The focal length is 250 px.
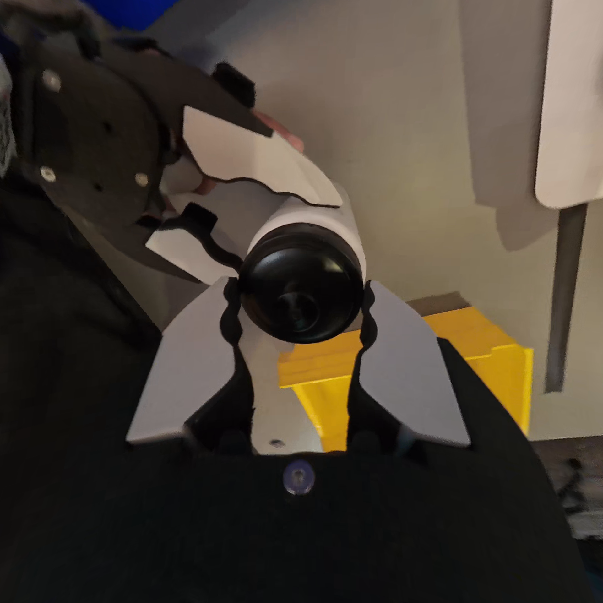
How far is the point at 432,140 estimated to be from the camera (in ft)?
0.85

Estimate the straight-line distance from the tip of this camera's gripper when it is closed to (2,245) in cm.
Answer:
40.7

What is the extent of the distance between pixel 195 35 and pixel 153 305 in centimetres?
34.3

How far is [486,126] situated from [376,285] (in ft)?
0.84

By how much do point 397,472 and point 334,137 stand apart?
0.30 meters

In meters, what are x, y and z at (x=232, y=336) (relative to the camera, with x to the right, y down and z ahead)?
(-0.026, 0.013, 0.096)

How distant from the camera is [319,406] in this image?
1.504ft

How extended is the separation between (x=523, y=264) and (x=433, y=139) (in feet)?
0.62

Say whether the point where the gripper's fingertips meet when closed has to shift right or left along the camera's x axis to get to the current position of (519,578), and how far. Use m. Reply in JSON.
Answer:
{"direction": "right", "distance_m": 0.033}

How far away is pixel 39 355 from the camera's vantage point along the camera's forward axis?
1.032ft

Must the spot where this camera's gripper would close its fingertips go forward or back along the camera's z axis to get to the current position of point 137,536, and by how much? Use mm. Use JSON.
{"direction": "back", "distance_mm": 101}

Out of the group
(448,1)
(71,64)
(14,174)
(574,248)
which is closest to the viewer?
(71,64)

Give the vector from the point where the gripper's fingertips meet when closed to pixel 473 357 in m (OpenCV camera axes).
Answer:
(0.180, 0.069, 0.122)

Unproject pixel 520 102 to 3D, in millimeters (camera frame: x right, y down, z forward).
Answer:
(204, -185, 235)

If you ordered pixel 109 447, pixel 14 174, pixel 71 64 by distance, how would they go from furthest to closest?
pixel 14 174
pixel 71 64
pixel 109 447

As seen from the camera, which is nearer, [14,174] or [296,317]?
[296,317]

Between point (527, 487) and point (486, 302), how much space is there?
14.08 inches

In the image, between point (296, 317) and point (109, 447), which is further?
point (296, 317)

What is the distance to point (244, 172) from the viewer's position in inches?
5.27

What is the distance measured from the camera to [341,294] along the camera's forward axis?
0.12 meters

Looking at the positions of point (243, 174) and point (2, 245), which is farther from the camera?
point (2, 245)

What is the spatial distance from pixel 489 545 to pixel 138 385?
83 mm

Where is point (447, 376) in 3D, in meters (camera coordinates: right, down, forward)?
(0.043, 0.022, 0.075)

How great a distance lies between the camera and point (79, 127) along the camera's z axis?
4.46 inches

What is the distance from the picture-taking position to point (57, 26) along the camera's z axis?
6.93 inches

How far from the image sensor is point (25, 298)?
1.019ft

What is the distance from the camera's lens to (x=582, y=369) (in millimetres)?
379
